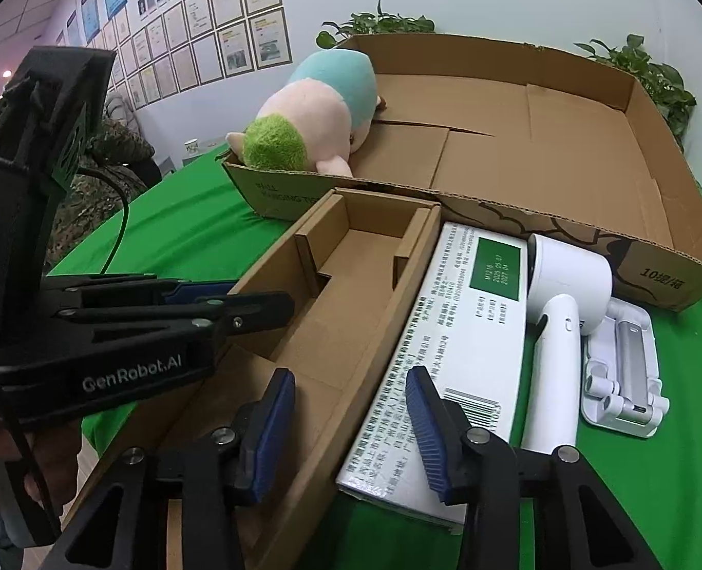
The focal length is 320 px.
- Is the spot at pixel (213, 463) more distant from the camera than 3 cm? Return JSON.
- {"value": true}
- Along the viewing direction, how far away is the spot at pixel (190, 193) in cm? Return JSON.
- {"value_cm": 40.3}
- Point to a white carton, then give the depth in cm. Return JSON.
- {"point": [452, 327], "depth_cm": 15.3}
